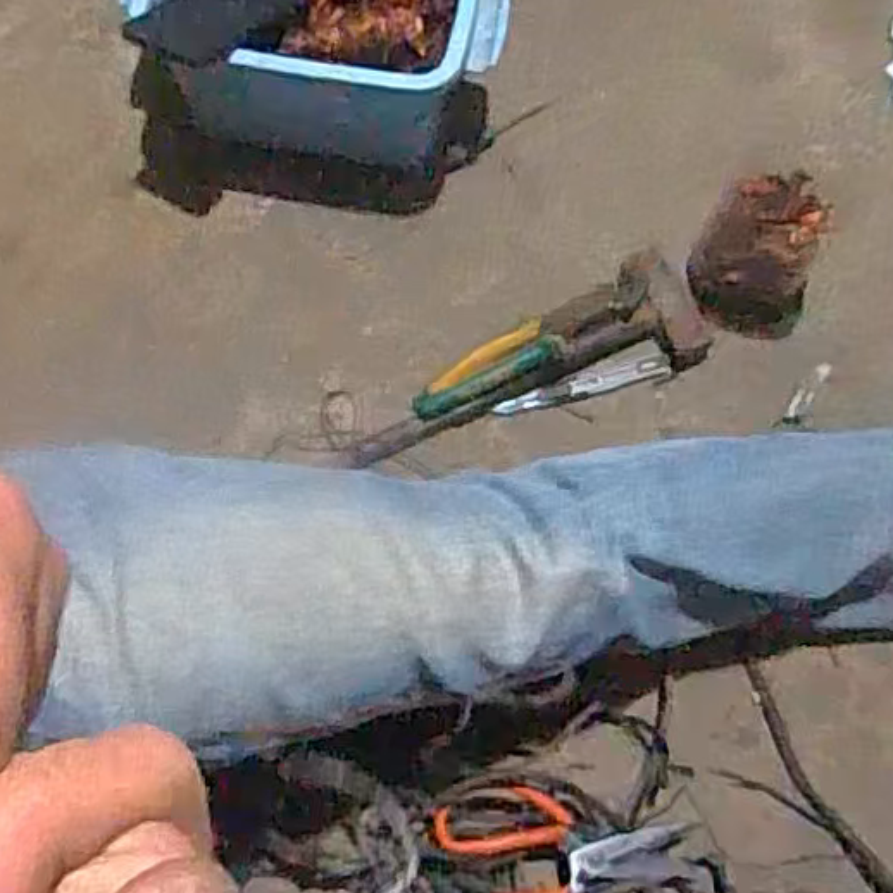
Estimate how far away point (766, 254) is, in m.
0.761
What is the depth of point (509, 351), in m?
0.807
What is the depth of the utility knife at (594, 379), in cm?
83.0
